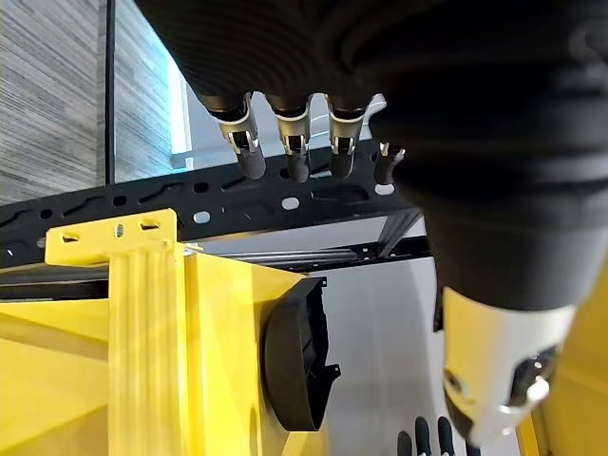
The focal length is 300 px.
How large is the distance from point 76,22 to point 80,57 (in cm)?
10.8

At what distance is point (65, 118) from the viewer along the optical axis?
0.77 m

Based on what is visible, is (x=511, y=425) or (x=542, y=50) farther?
(x=511, y=425)

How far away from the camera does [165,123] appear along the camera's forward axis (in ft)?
3.50

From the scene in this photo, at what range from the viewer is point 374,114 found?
0.195 ft

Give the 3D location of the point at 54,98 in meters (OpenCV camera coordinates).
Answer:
(-0.643, -0.372, 0.752)

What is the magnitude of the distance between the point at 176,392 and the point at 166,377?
0.037 feet

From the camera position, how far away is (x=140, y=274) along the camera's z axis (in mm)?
204

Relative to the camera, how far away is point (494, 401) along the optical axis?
0.06m

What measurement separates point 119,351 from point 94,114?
2.940ft

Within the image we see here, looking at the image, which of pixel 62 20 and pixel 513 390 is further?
pixel 62 20

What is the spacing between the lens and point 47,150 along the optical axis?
0.72 m

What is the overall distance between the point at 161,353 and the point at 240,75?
0.597ft

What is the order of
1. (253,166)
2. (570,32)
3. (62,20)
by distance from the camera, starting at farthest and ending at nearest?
(62,20) > (253,166) > (570,32)

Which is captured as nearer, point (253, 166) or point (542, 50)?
point (542, 50)

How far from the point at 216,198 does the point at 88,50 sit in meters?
0.98

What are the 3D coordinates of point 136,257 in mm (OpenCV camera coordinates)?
(-120, 8, 207)

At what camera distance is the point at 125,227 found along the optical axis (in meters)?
0.22

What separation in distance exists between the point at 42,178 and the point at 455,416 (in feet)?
3.06

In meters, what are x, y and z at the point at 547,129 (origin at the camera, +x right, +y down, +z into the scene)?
(0.032, -0.016, 0.041)

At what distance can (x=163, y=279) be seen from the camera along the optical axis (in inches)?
7.91

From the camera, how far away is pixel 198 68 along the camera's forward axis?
0.07 meters

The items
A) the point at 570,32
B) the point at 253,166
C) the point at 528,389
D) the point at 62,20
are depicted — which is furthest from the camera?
the point at 62,20
